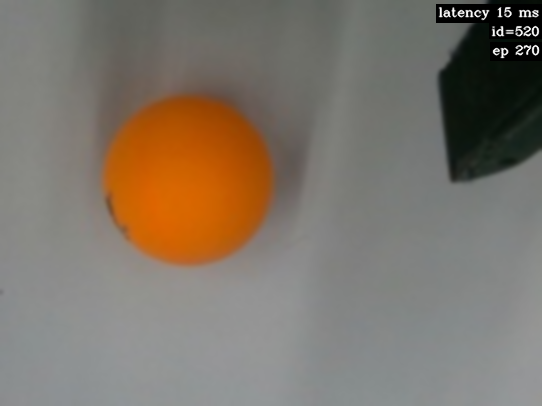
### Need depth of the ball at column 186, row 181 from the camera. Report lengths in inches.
4

